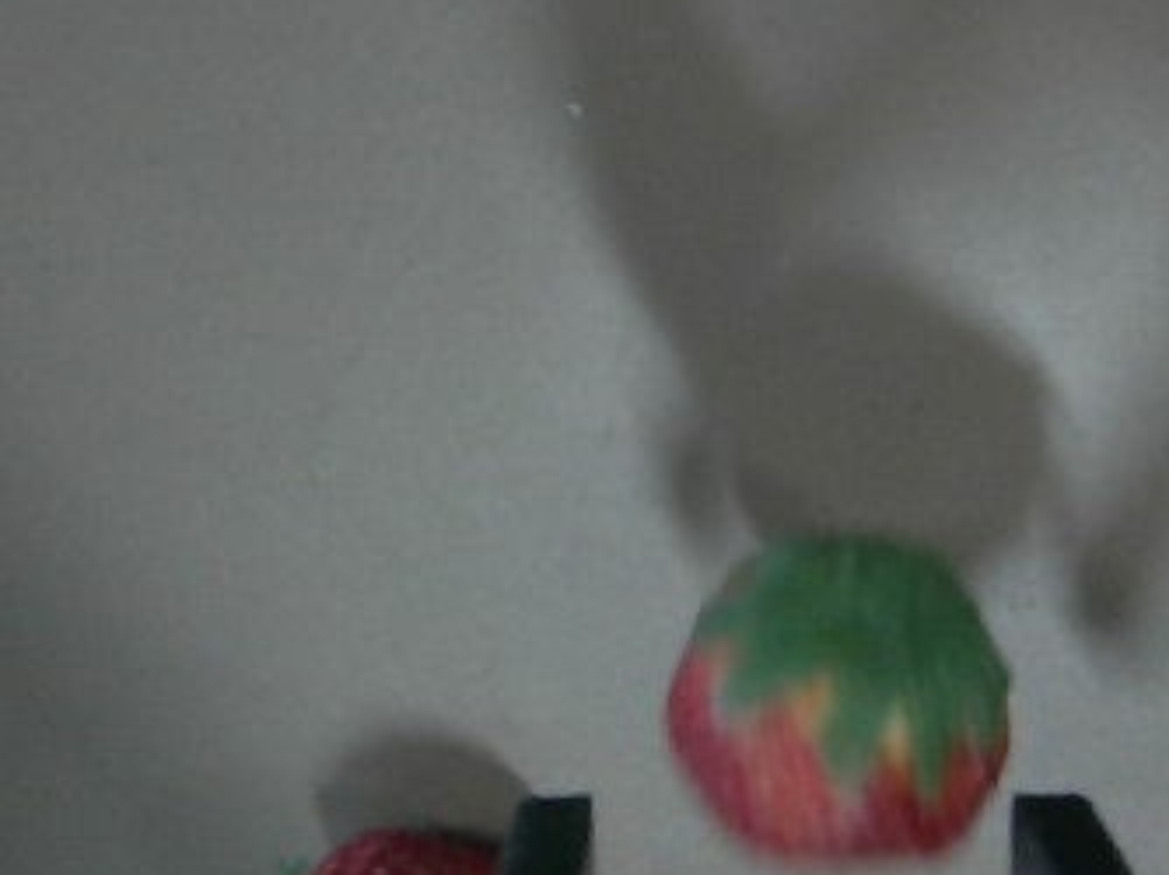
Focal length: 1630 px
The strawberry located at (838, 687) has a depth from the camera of 14.8 centimeters.
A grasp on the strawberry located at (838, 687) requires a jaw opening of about 3.2 centimeters.
